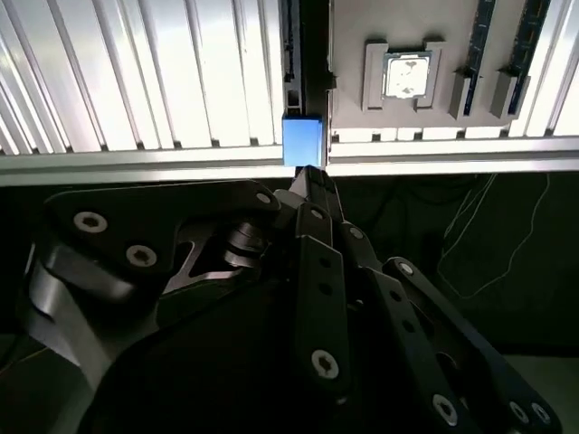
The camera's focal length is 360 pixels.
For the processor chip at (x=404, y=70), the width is 3.6 centimetres.
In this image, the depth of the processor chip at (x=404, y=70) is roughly 29.2 centimetres.
